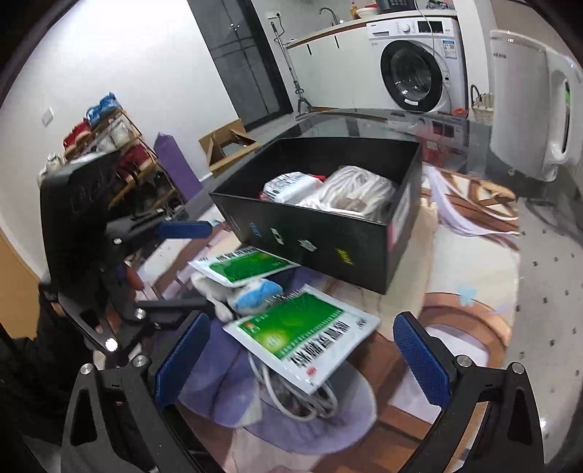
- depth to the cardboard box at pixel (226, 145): 1300mm.
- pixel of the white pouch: (287, 187)
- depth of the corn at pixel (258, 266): Corn not found.
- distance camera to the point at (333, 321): 146mm.
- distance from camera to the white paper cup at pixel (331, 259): No white paper cup in this image.
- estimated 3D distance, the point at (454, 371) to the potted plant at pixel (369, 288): Not in this picture.
